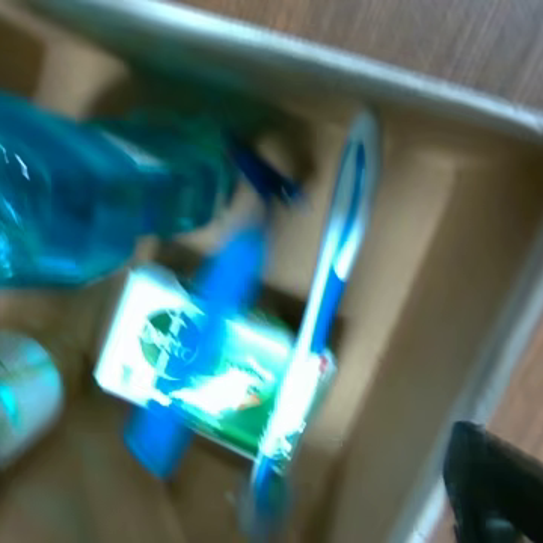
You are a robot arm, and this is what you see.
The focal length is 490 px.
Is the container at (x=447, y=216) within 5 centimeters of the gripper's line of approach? no
